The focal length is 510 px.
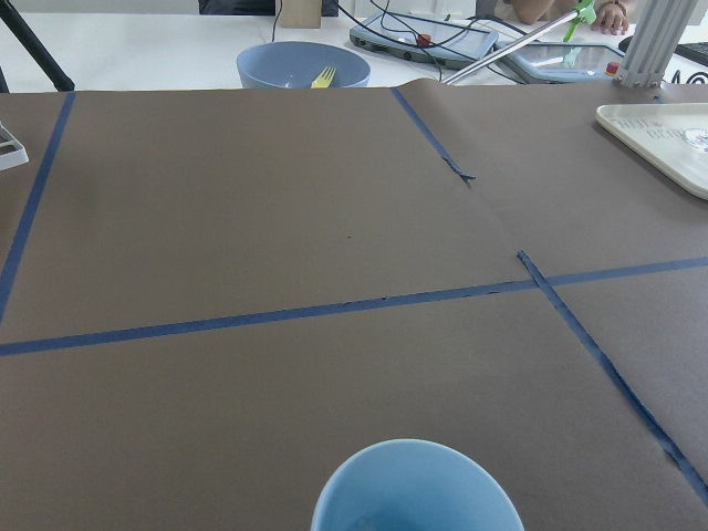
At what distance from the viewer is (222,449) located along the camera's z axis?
286 millimetres

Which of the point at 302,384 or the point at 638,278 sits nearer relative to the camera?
the point at 302,384

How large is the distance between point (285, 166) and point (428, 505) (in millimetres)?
379

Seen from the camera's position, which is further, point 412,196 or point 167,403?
point 412,196

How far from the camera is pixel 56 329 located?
33.9cm

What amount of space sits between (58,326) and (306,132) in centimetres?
34.0

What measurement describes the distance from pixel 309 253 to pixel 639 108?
0.552 meters

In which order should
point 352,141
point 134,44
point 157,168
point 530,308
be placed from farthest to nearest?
point 134,44
point 352,141
point 157,168
point 530,308

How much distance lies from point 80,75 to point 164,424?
0.820 meters

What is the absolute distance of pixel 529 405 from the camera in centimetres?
32.7

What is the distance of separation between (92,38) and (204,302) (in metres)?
0.922

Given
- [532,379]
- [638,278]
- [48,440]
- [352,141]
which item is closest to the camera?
[48,440]

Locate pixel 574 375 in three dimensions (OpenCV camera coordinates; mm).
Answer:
(149, 73, 348)

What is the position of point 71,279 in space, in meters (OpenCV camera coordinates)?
(-0.206, 0.008, 0.375)

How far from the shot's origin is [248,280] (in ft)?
1.280

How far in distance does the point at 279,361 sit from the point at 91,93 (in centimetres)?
46.3

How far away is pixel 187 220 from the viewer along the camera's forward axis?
439mm

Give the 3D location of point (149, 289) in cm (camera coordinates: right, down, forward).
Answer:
(-14.9, 1.5, 37.4)

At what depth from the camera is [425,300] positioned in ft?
1.283

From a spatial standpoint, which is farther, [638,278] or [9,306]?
[638,278]

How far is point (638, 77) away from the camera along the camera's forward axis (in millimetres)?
774

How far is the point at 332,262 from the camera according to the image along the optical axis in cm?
41.5

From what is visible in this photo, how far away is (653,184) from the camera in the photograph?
0.563m
